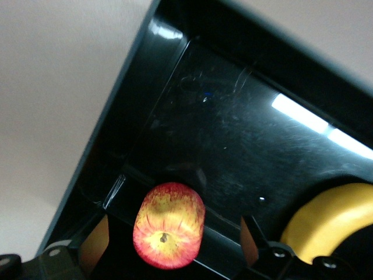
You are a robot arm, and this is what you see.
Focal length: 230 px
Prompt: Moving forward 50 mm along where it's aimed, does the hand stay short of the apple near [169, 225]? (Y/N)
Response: N

